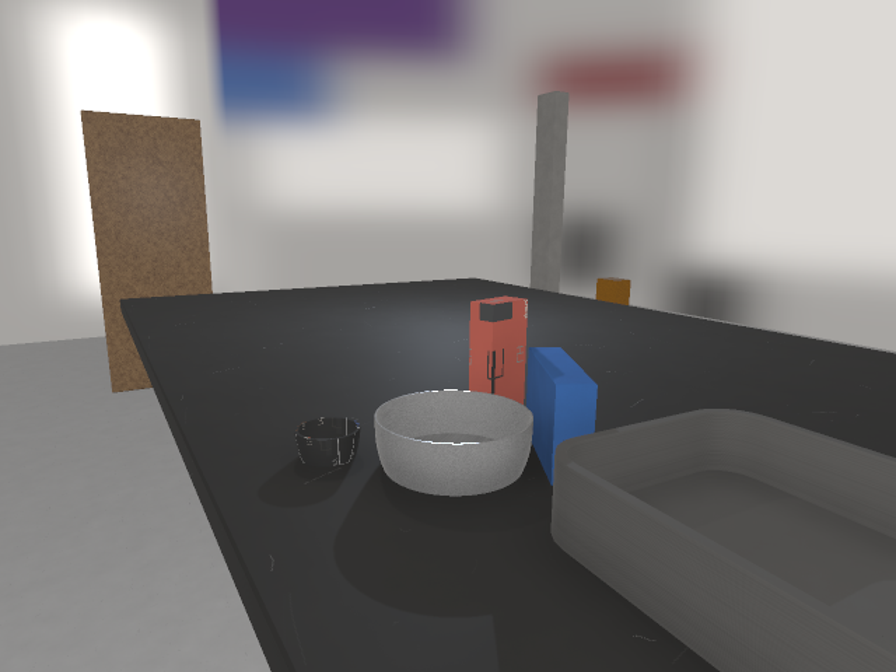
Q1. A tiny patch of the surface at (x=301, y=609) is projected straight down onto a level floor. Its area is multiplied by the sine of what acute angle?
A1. 90°.

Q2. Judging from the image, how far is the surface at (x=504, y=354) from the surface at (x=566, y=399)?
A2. 0.126 meters.

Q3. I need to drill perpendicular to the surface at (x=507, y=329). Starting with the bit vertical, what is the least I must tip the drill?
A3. 90°.

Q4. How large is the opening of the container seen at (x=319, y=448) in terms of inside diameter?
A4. 0.047 meters.

